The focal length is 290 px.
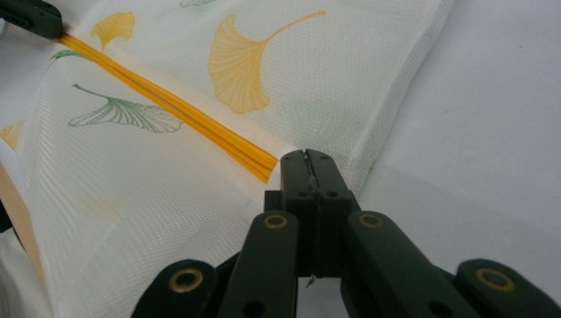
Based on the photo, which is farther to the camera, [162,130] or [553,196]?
[162,130]

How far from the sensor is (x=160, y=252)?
0.112m

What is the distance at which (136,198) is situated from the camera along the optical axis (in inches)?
5.27

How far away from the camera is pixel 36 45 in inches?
10.09

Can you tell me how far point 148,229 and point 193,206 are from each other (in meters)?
0.024

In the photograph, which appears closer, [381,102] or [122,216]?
[381,102]

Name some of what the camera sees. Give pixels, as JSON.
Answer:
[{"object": "white mesh cloth", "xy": [199, 199]}]

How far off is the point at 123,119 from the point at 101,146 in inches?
0.79

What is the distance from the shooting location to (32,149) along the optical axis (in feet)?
0.639

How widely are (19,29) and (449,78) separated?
1.222 feet

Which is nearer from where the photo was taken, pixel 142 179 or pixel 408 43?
pixel 408 43

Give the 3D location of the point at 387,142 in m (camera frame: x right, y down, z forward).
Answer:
(0.037, -0.006, 0.100)

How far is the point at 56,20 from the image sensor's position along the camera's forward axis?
0.237 metres

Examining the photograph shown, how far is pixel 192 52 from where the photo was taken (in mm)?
172

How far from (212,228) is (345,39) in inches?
3.93

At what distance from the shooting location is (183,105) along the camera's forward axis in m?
0.148

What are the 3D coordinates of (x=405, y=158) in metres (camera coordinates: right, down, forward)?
(0.044, 0.000, 0.101)

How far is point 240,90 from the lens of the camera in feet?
0.449
